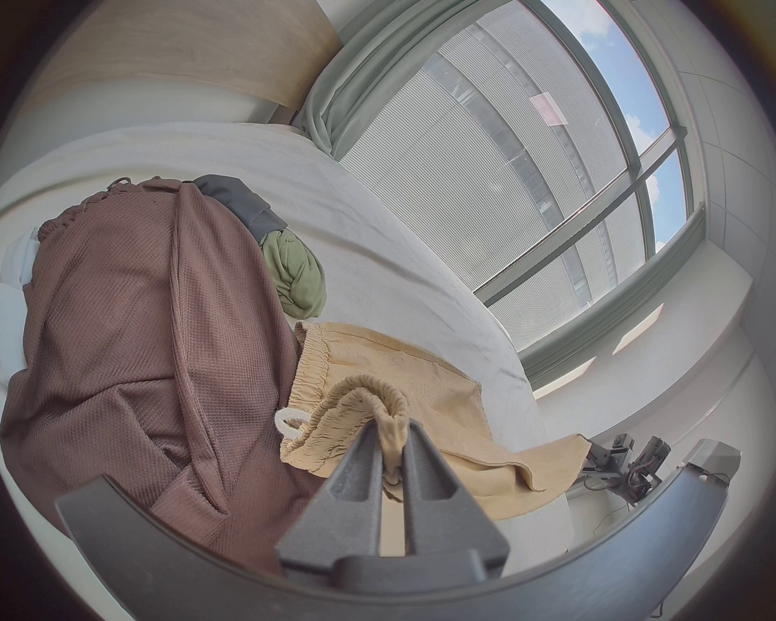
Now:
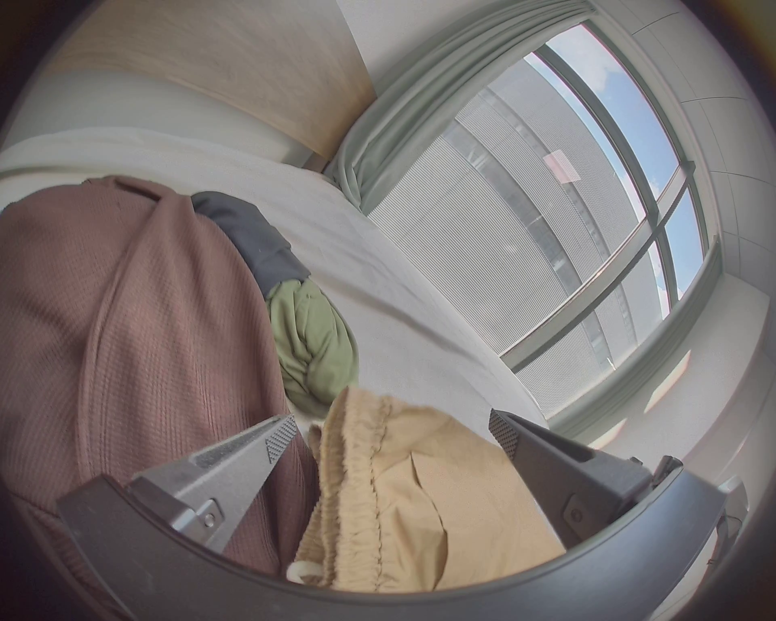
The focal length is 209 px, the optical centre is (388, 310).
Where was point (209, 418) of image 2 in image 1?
[238, 312]
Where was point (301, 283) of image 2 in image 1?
[281, 232]
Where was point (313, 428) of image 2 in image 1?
[297, 325]
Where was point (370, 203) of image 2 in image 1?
[342, 149]
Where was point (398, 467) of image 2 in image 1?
[350, 343]
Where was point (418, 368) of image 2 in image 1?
[380, 292]
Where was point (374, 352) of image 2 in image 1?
[341, 280]
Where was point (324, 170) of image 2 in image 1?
[292, 121]
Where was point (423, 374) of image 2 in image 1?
[384, 297]
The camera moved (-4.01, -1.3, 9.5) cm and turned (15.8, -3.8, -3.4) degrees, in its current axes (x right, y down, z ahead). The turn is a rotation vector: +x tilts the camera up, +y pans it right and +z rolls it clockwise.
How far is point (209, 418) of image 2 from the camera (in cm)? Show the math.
Same point in image 1: (238, 312)
Lens distortion: too large to triangulate
Depth ≈ 7.8 cm
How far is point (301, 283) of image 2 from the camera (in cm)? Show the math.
Same point in image 1: (281, 232)
Lens distortion: too large to triangulate
Depth ≈ 19.0 cm
